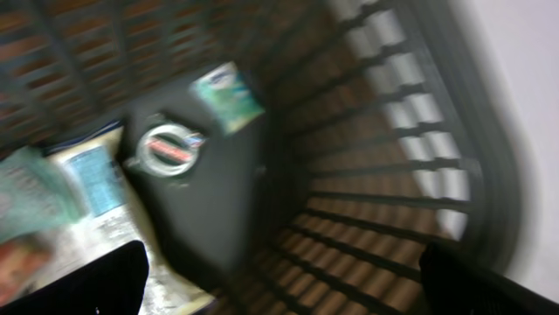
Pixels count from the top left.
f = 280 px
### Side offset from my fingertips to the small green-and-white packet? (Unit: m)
left 0.073 m

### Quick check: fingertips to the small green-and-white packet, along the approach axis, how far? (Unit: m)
about 0.298 m

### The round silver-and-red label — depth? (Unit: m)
about 0.342 m

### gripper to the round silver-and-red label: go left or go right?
left

